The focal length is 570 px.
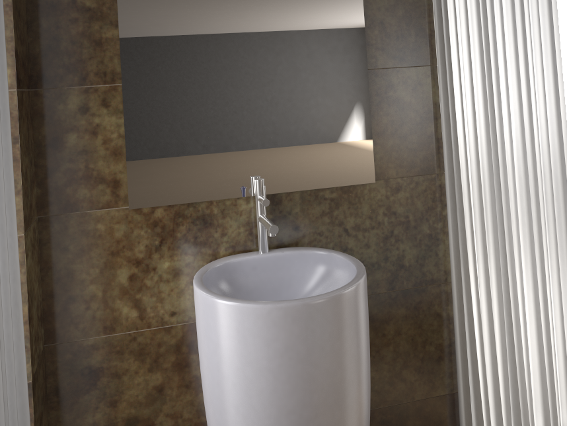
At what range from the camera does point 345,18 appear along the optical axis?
68.4 inches

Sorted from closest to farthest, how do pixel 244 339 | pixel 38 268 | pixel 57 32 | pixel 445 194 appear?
pixel 244 339 < pixel 57 32 < pixel 38 268 < pixel 445 194

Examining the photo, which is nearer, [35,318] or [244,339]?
[244,339]

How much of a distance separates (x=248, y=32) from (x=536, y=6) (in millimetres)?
1005

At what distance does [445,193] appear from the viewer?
6.40 ft

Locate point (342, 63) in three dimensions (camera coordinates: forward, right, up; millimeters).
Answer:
(1763, 190, 464)

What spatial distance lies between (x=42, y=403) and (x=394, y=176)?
1194 mm

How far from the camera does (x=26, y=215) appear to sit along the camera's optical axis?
1477 mm

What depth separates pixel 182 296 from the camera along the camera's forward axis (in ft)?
5.87

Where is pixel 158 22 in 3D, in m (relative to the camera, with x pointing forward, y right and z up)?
(1.59, -0.37, 0.55)

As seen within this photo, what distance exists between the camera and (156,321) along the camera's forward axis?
5.85ft

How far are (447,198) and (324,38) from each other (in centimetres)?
66

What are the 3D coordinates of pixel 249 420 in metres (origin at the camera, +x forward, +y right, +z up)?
(1.48, -0.08, -0.46)

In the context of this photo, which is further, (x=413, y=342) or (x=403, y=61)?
(x=413, y=342)

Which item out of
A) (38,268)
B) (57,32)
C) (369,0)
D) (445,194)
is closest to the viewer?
(57,32)

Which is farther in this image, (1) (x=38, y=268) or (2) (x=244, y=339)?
(1) (x=38, y=268)

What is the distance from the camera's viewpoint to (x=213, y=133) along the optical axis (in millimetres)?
1704

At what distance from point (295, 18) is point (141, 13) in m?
0.47

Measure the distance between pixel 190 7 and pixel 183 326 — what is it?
3.09 ft

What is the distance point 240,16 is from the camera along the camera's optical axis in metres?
1.65

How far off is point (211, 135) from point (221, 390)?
0.67 metres

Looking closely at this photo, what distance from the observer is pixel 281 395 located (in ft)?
4.74

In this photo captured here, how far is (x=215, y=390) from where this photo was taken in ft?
5.00
